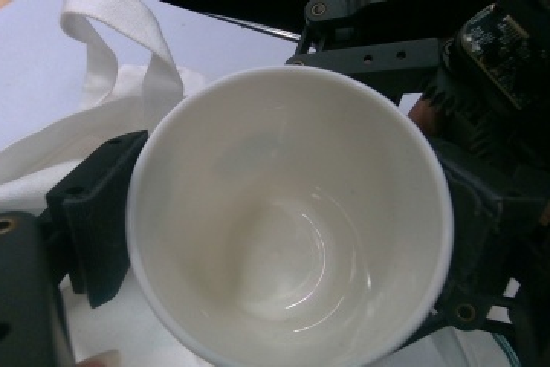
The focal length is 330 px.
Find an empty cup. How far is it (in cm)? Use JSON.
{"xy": [289, 214], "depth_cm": 12.9}
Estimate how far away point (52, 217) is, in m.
0.07
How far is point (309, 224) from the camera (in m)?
0.13
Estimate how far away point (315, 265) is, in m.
0.12
